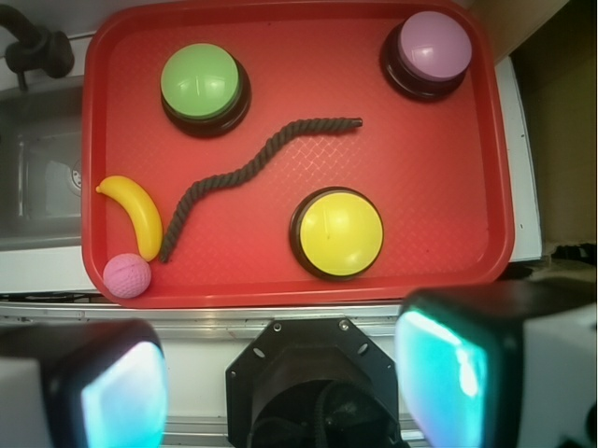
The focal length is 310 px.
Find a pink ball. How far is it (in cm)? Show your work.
Location: (127, 276)
Edges: (110, 259), (143, 292)
Size in the image = √((143 − 110)² + (292 − 259)²) = 47 px
Real size ≈ 4.1 cm
Depth = focal length × real size / size in the image = 310 × 4.1 / 47 = 27.0 cm
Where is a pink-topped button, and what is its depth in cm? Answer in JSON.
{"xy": [432, 48], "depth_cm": 27.0}
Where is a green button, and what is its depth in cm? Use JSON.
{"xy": [204, 84], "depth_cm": 26.9}
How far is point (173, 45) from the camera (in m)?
0.308
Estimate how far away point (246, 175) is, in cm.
29.4
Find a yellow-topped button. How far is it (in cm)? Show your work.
Location: (338, 233)
Edges: (291, 232), (382, 232)
Size in the image = 382 − 291 = 91 px
Real size ≈ 7.8 cm
Depth = focal length × real size / size in the image = 310 × 7.8 / 91 = 26.6 cm
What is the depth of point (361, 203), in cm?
26.3
